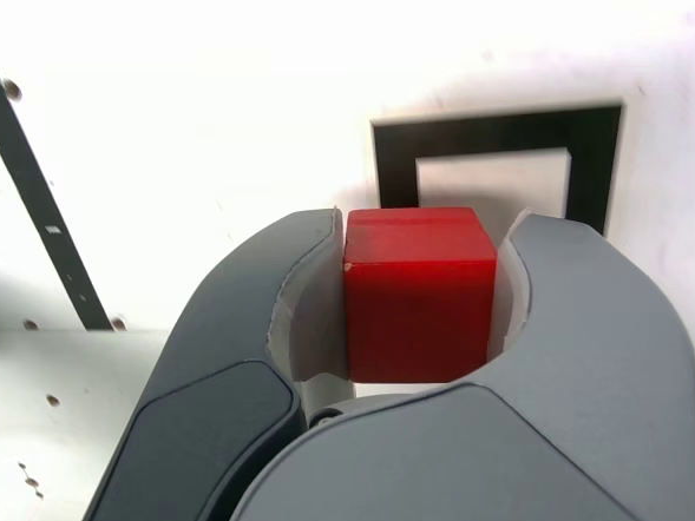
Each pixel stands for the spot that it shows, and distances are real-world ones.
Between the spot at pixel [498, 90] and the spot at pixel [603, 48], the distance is 1.5 inches.
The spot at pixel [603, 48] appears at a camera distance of 6.6 inches.
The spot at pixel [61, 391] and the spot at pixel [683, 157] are 15.0 inches apart.
